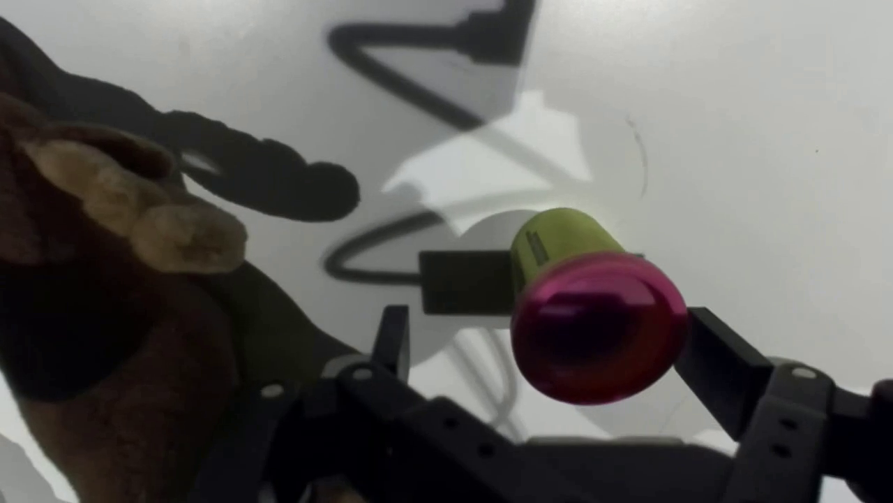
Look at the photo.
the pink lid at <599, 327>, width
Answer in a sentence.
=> The true width of the pink lid at <599, 327> is 50 mm.
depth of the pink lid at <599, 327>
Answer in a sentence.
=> Relative to the camera, the pink lid at <599, 327> sits at a depth of 149 mm.
